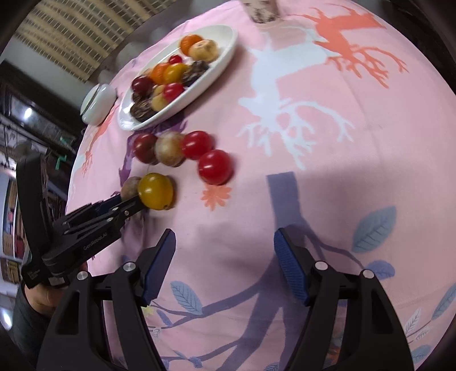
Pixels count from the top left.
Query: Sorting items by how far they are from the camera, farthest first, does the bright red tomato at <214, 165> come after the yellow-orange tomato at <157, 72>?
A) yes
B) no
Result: A)
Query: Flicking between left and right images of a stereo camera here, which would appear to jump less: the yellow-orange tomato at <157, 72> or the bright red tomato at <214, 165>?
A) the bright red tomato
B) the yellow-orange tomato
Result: B)
